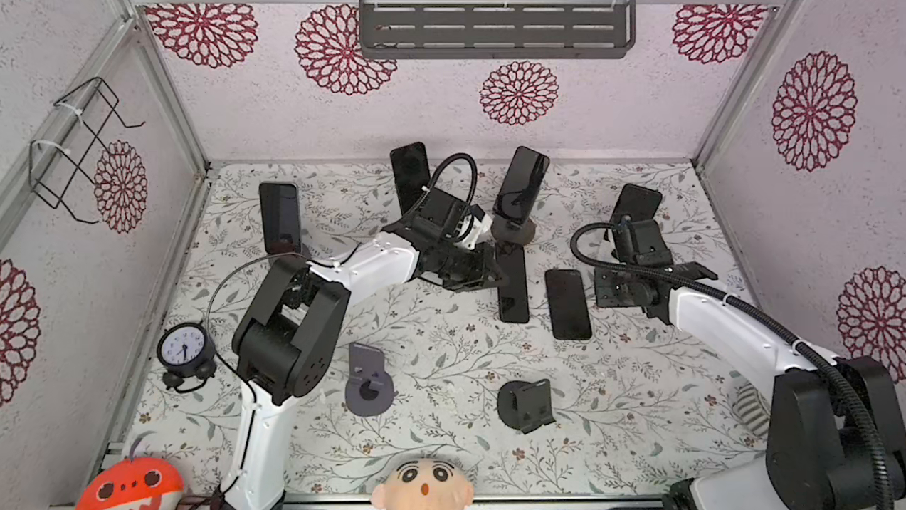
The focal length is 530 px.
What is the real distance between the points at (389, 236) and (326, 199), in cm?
48.9
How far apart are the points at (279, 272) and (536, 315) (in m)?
0.568
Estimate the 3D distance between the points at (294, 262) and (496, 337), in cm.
49.6
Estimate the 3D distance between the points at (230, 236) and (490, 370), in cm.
60.0
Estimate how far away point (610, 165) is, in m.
1.249
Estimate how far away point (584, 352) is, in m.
0.945
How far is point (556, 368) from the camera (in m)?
0.922
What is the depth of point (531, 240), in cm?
110.4
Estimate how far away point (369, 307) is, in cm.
99.9
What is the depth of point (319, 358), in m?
0.559
